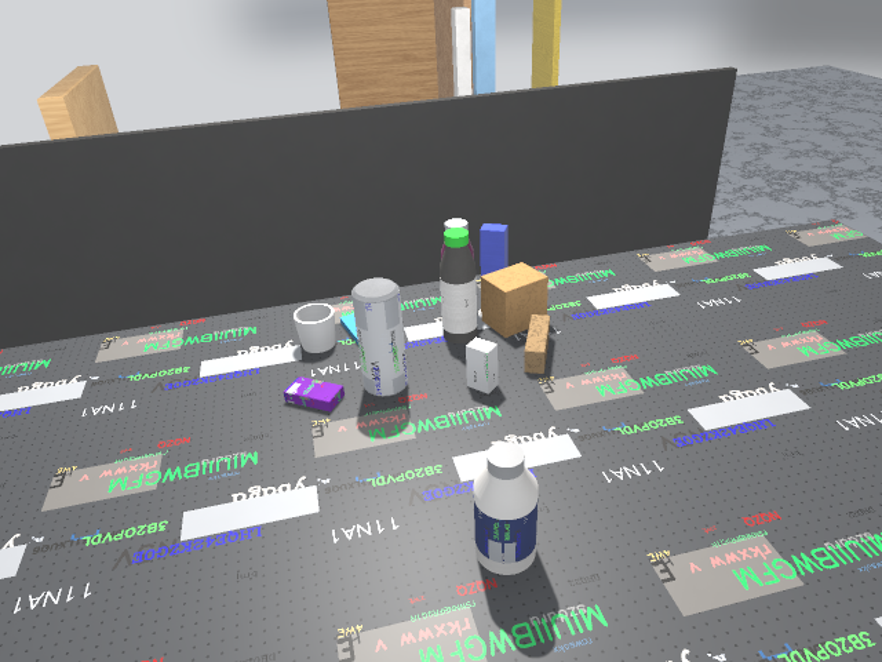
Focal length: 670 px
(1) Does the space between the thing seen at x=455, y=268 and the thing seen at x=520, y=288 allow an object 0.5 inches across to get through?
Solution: Yep
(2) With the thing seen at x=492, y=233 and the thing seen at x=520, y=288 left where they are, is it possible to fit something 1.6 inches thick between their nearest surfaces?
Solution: Yep
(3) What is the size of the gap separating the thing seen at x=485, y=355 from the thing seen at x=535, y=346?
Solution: 1.6 inches
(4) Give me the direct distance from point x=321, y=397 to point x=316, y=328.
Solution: 4.6 inches
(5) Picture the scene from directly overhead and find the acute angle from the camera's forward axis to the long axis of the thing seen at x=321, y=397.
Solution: 67°
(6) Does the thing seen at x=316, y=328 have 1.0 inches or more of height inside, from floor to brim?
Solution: Yep
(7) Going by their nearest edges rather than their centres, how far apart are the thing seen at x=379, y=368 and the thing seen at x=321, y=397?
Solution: 1.0 inches
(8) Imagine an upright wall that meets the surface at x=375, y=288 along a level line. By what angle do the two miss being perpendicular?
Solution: 0°
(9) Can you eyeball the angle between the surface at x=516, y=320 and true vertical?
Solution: 0°
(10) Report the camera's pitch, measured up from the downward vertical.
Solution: 58°
